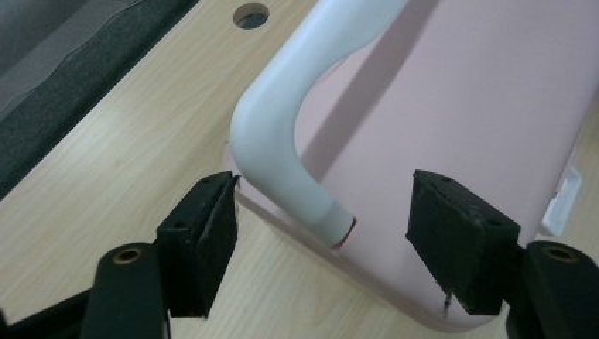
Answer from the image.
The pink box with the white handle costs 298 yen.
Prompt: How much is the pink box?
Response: The pink box costs 298 yen.

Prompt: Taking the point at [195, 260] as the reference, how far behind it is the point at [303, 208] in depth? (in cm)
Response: 5.3cm

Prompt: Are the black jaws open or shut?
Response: The black jaws are open.

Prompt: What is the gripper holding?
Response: Nothing

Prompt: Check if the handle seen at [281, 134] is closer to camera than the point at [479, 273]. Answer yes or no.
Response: no

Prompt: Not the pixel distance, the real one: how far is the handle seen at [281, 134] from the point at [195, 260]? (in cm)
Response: 5.3cm

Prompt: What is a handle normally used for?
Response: A handle is normally used for gripping, lifting or carrying something.

